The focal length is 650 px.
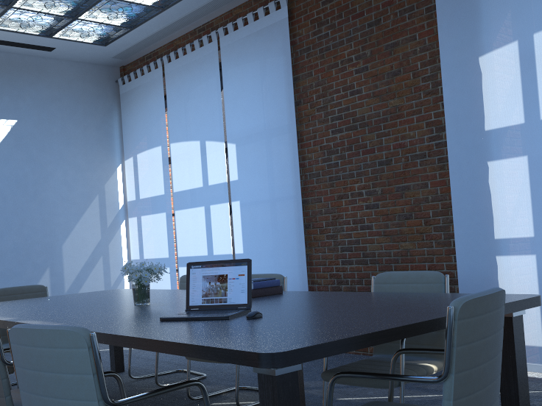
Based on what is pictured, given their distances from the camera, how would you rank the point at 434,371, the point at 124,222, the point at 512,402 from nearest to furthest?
1. the point at 512,402
2. the point at 434,371
3. the point at 124,222

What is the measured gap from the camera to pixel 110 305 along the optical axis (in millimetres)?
4516

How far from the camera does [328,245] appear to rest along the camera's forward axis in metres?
6.70

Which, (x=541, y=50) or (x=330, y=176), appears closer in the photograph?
(x=541, y=50)

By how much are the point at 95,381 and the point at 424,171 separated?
13.6 ft

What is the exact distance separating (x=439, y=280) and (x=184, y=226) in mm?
5135

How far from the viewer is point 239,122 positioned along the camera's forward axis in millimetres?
7657

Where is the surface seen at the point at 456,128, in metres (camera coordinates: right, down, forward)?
(1.54, -0.62, 5.45)

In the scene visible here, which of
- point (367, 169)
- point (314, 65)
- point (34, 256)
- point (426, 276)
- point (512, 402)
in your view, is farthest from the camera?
point (34, 256)

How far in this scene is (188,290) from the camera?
353cm

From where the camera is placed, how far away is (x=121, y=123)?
9.92 metres

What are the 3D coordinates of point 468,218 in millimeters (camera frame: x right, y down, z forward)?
(1627, 131, 5379)

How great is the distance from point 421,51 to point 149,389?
3765 mm

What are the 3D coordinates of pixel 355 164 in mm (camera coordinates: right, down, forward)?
(825, -377, 6409)

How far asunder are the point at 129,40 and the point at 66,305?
4956mm

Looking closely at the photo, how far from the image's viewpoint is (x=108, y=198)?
9.65m

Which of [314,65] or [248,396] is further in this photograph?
[314,65]

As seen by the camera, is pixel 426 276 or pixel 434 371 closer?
pixel 434 371

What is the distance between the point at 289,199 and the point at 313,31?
69.5 inches

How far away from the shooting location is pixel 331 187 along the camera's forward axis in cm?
665

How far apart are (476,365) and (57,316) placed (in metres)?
2.59

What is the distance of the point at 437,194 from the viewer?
5.69m

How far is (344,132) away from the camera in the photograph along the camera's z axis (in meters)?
6.52
